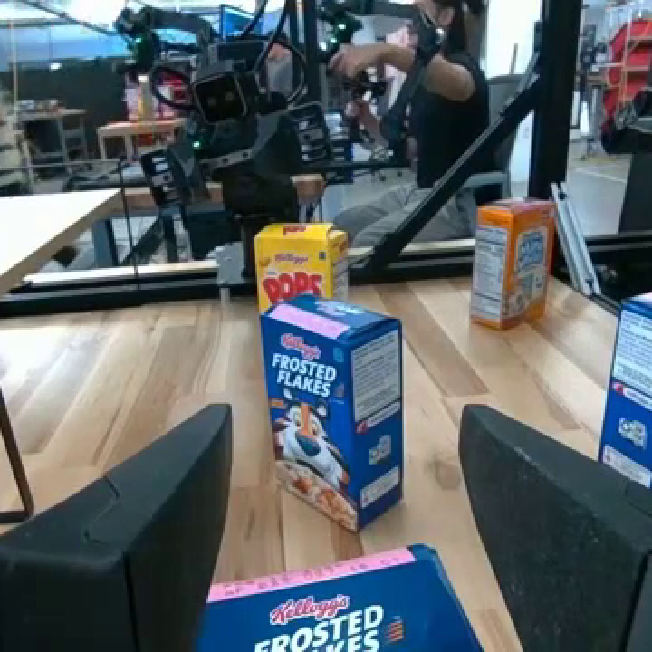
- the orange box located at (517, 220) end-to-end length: 13.0 cm
